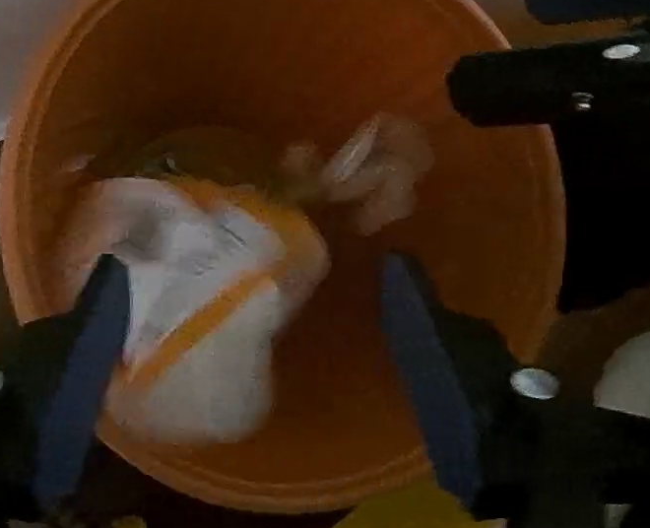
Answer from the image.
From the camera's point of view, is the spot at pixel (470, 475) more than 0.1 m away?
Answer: No.
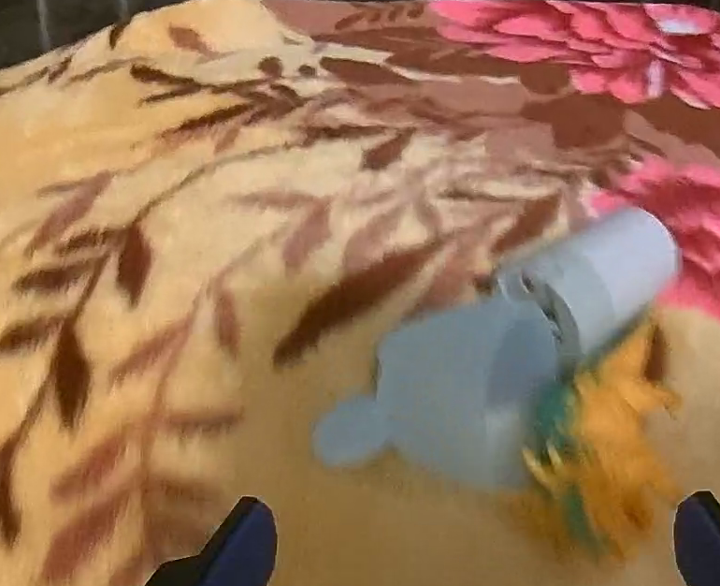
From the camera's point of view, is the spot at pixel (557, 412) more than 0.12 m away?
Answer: Yes.
